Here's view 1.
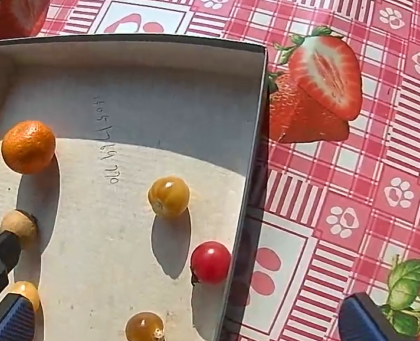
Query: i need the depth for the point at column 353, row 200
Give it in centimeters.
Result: 20.3 cm
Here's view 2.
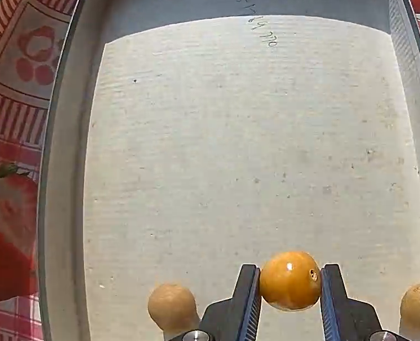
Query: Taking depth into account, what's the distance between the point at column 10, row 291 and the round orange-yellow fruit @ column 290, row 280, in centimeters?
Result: 17.7 cm
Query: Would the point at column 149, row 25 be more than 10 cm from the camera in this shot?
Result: yes
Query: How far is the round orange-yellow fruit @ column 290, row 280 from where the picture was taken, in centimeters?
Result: 10.4 cm
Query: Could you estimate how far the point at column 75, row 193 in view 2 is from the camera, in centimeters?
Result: 18.9 cm
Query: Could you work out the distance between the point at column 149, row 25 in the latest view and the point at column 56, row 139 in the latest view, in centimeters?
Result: 9.9 cm
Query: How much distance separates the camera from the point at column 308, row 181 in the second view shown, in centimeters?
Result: 17.6 cm
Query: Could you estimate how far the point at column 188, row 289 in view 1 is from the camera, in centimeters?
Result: 20.4 cm
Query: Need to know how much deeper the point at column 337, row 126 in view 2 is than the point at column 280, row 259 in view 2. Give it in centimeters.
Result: 7.1 cm
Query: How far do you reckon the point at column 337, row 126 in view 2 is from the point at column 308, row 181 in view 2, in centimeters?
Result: 3.7 cm
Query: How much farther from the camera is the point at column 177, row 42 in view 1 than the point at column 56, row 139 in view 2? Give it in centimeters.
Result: 3.3 cm
